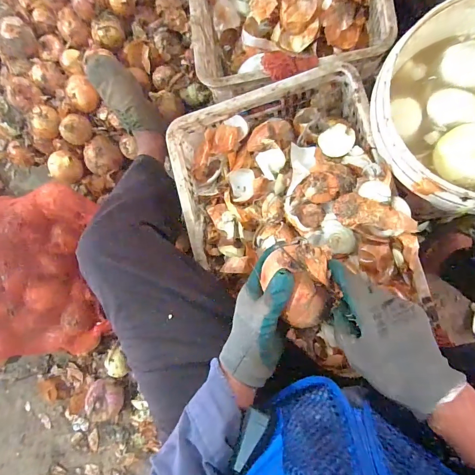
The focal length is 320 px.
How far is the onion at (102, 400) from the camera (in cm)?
87.1
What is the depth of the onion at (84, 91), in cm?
83.5
